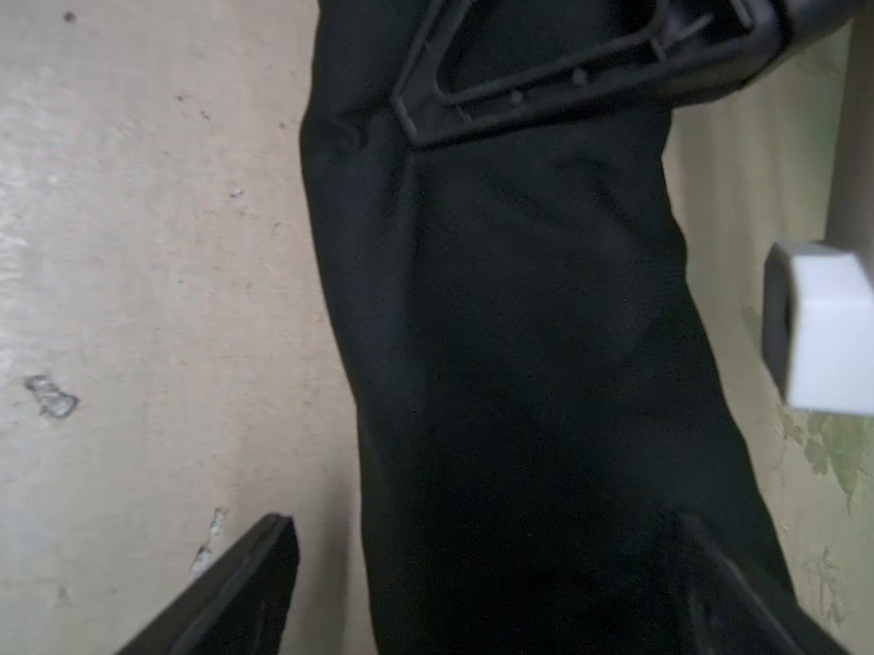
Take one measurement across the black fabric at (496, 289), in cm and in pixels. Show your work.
Physical span ≈ 9.4 cm
Edges: (331, 315), (684, 260)
Span in pixels = √((684 - 331)² + (315 - 260)²) = 357 px
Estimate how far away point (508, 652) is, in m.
0.105
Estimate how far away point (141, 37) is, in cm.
12.5
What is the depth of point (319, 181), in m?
0.127
